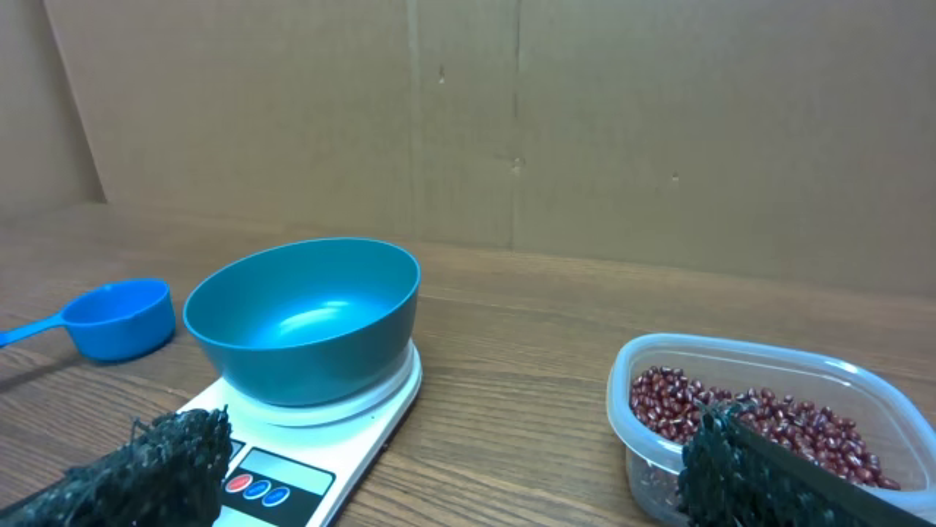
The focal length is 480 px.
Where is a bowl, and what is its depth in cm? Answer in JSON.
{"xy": [300, 315], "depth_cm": 42.0}
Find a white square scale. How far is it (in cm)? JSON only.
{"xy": [303, 454], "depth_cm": 30.7}
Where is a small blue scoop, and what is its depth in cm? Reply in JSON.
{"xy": [114, 338], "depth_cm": 42.5}
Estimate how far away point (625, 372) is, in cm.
29.2
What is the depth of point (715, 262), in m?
0.575
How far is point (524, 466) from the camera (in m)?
0.321
